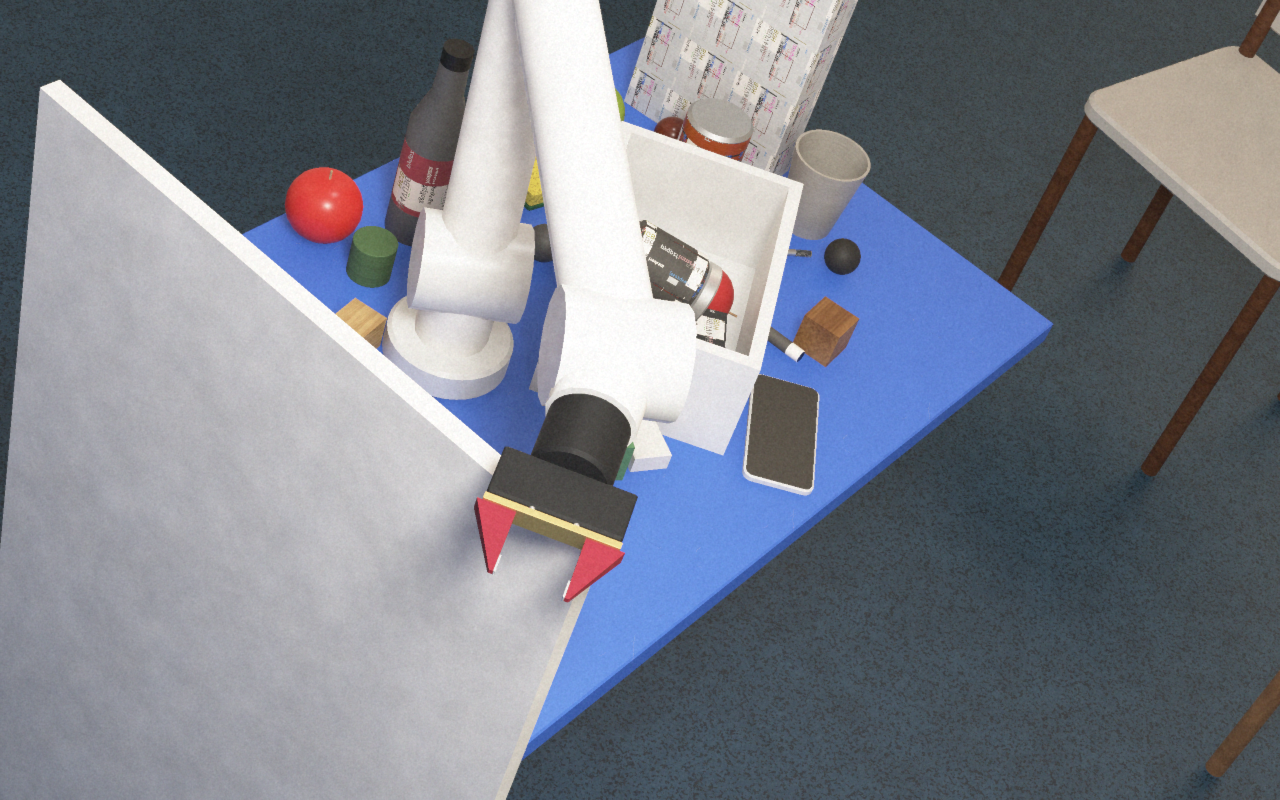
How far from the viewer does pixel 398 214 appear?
211.6 centimetres

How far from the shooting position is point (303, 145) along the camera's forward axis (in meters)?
3.364

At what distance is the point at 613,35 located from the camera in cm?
380.5

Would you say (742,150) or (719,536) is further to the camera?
(742,150)

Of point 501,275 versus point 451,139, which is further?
point 451,139

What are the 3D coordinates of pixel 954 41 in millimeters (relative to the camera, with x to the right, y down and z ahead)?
(614, -700, 4099)

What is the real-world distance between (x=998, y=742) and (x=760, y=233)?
0.995 m

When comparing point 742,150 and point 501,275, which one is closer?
point 501,275

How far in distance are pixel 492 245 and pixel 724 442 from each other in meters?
0.309

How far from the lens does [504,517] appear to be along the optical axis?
4.917 ft

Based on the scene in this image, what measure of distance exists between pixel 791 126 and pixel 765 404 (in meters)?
0.366

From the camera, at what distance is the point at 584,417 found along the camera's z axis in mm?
1537

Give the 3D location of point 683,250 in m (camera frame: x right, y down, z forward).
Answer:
(0.042, -0.144, 2.018)

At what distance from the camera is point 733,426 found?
2.020 meters

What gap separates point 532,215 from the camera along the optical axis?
2222 mm

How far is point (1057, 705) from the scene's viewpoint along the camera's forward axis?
296.1 cm

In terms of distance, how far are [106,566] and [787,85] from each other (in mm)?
872
